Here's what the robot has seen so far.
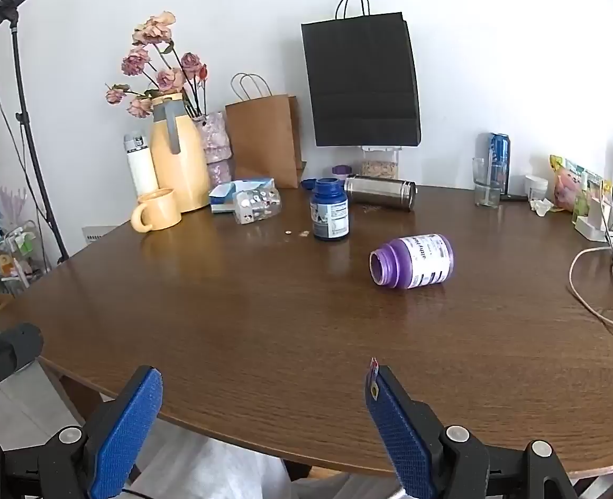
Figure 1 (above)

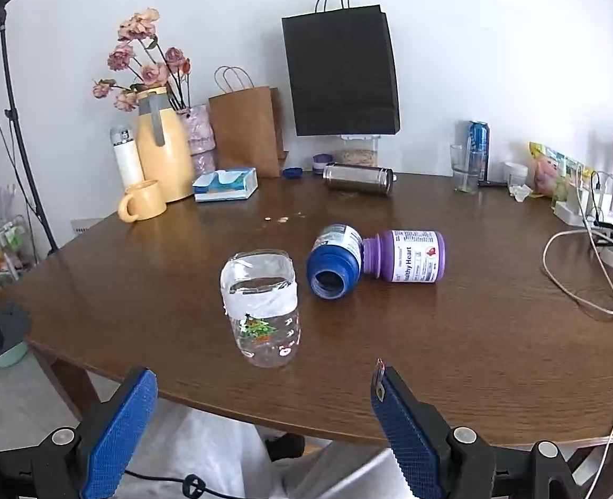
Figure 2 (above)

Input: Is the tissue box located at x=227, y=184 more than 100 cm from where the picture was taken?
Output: no
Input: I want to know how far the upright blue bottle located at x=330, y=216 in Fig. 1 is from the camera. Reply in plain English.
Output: The z-distance from the camera to the upright blue bottle located at x=330, y=216 in Fig. 1 is 52.5 cm.
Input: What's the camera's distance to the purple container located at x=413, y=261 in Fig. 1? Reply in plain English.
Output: The range from the camera to the purple container located at x=413, y=261 in Fig. 1 is 36.8 cm.
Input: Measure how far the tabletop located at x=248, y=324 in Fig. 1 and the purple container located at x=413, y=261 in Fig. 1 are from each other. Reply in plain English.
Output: The distance separating the tabletop located at x=248, y=324 in Fig. 1 and the purple container located at x=413, y=261 in Fig. 1 is roughly 20.6 cm.
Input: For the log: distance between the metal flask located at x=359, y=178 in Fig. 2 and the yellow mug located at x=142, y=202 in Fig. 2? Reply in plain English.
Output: Taking depth into account, the metal flask located at x=359, y=178 in Fig. 2 and the yellow mug located at x=142, y=202 in Fig. 2 are 48.7 cm apart.
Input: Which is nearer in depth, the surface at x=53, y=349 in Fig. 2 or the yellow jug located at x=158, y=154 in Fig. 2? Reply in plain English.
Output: The surface at x=53, y=349 in Fig. 2 and the yellow jug located at x=158, y=154 in Fig. 2 differ in depth, and the closer of them is the surface at x=53, y=349 in Fig. 2.
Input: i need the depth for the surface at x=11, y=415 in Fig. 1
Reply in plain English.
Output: The surface at x=11, y=415 in Fig. 1 lies at roughly 90.2 cm from the camera.
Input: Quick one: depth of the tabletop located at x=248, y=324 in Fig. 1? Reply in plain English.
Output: The distance from the camera to the tabletop located at x=248, y=324 in Fig. 1 is 36.1 cm.
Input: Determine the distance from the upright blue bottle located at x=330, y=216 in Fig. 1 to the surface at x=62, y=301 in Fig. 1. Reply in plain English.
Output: The estimated distance from the surface at x=62, y=301 in Fig. 1 to the upright blue bottle located at x=330, y=216 in Fig. 1 is 47.5 cm.
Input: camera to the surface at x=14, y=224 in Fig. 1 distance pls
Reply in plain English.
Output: Judging by eye, the surface at x=14, y=224 in Fig. 1 is 148.8 cm from the camera.
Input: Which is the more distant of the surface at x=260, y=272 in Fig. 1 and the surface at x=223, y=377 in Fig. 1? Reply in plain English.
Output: Depth comparison of the surface at x=260, y=272 in Fig. 1 and the surface at x=223, y=377 in Fig. 1: the farther is the surface at x=260, y=272 in Fig. 1.
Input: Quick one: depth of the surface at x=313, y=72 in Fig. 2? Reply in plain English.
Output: The surface at x=313, y=72 in Fig. 2 sits 70.0 cm from the camera.
